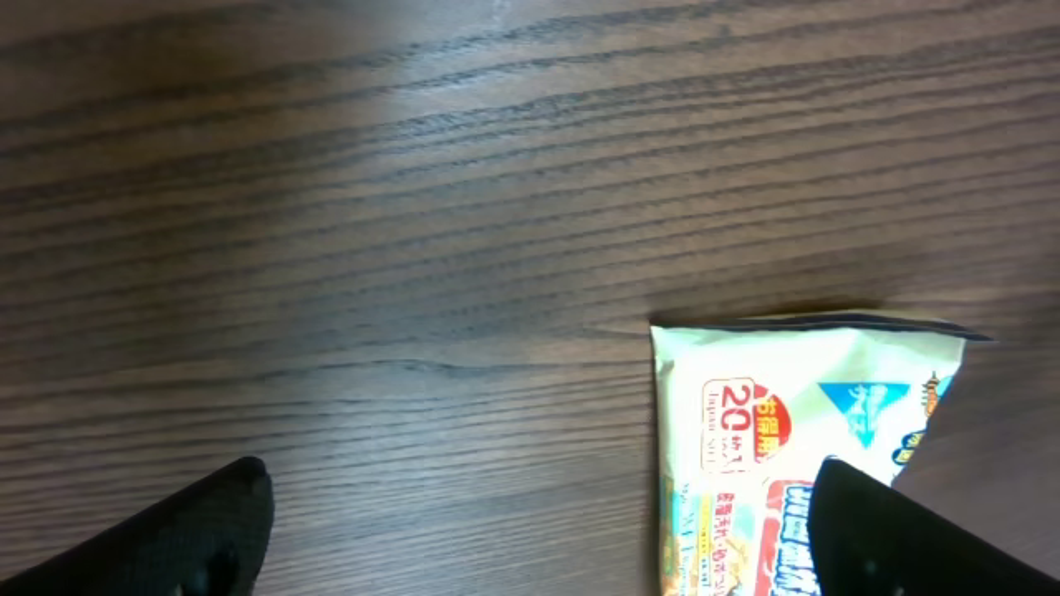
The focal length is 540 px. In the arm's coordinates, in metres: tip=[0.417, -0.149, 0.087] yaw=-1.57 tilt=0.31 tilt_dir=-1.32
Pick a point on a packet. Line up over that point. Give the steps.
Packet: pixel (800, 389)
Where the gripper would land: (447, 300)
Offset right in the picture ≈ 0.135 m
Offset up in the picture ≈ -0.045 m
Picture right, in the arm's axes = (cos(yaw), sin(yaw)) = (cos(-1.57), sin(-1.57)) = (0.001, -1.000)
Picture up, in the arm's axes = (-sin(yaw), cos(yaw)) = (1.000, 0.001)
Move = offset right × picture right + offset up × picture up = 0.135 × (0.001, -1.000) + (-0.045) × (1.000, 0.001) = (-0.045, -0.135) m
Target = tip + move = (0.417, -0.149) + (-0.045, -0.135) = (0.372, -0.284) m
Distance to move = √((-0.045)² + (-0.135)²) = 0.142 m
Lined up already (within 0.02 m)? 0.142 ≥ 0.02, so no
